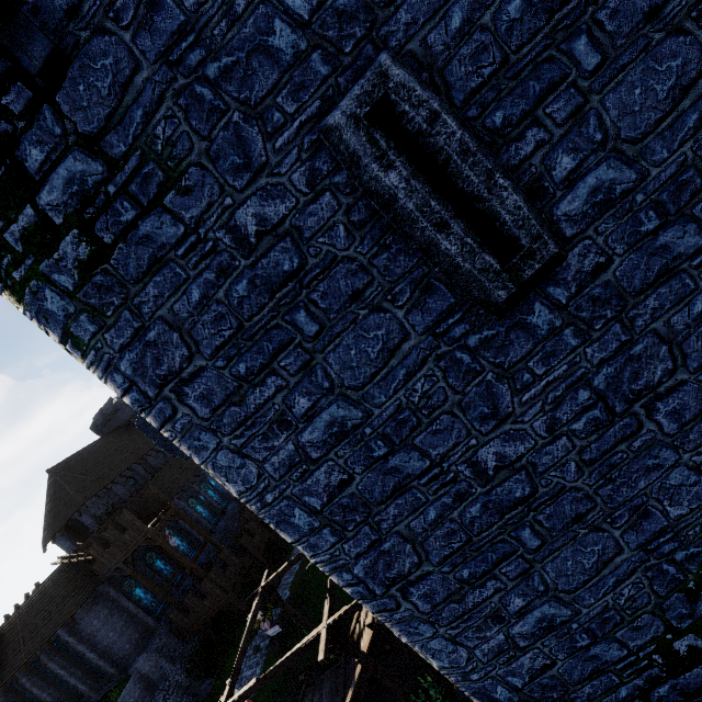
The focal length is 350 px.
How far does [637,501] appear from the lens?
13.0ft

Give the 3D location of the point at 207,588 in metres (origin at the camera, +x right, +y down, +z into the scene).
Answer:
(-11.04, 18.31, 27.06)

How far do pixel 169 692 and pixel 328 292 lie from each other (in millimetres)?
34804

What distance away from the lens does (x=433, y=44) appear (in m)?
3.13

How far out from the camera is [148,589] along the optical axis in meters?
30.1

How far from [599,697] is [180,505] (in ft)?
138

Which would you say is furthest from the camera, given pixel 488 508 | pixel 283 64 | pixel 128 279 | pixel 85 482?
pixel 85 482

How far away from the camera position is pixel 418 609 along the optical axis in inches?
172

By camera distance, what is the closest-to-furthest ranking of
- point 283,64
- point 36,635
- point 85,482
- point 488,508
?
point 283,64
point 488,508
point 36,635
point 85,482

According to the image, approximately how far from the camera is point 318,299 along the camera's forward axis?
3637mm

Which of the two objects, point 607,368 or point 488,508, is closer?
point 607,368

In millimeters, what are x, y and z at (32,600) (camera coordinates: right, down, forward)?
(-24681, 19329, 27188)

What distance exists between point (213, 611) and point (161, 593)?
13.9 feet

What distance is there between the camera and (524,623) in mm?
4363

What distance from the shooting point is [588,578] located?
4195 millimetres

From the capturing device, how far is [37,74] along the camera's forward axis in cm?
314

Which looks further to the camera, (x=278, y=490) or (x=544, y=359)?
(x=278, y=490)

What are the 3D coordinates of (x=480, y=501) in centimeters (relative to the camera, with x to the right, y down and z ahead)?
(150, 174, 404)

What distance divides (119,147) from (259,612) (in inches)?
896

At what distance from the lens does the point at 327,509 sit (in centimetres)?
414

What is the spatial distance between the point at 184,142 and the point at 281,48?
1.23 m

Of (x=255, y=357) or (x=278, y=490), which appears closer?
(x=255, y=357)

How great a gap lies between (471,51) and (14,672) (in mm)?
44274
